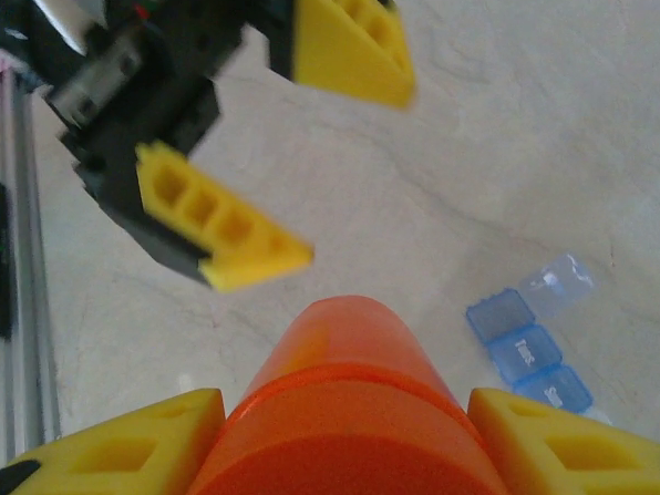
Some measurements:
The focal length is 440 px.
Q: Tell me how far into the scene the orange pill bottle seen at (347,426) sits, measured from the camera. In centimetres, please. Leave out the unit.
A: 5.6
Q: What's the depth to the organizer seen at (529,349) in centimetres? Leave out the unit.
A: 28.0
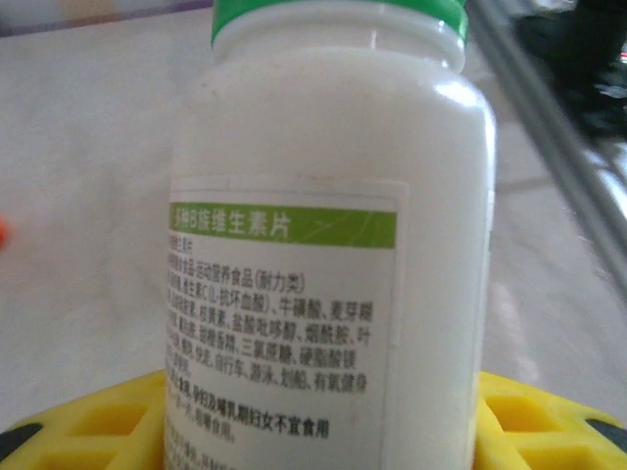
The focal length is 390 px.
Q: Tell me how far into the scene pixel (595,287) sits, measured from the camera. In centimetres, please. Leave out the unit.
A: 25.1
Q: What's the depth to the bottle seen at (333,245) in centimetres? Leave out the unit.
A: 4.2
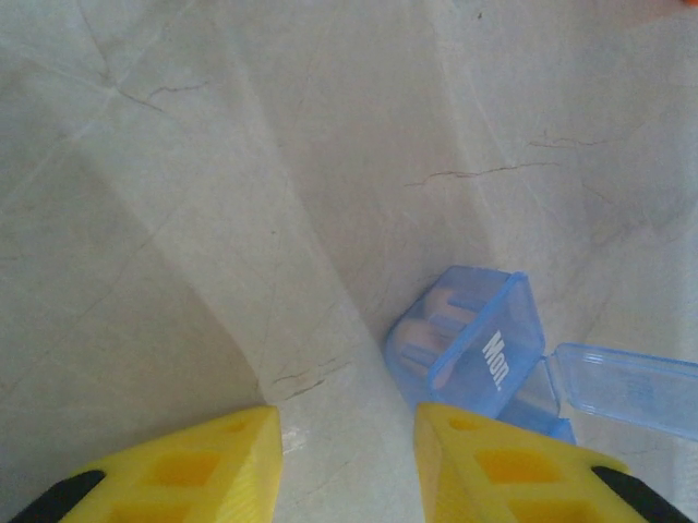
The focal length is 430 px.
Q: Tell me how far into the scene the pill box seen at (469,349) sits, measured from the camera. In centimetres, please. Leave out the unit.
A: 9.4
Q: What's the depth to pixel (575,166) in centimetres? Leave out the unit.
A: 15.4
